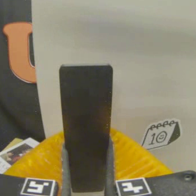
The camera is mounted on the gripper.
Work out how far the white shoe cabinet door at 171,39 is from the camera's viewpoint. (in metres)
The camera is 0.16m from the white shoe cabinet door at 171,39.
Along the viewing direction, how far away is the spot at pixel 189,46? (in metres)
That's 0.16m.
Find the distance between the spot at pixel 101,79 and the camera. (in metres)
It's 0.11m away.
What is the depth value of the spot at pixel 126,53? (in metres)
About 0.16m from the camera.
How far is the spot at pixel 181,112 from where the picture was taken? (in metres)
Close to 0.19m.
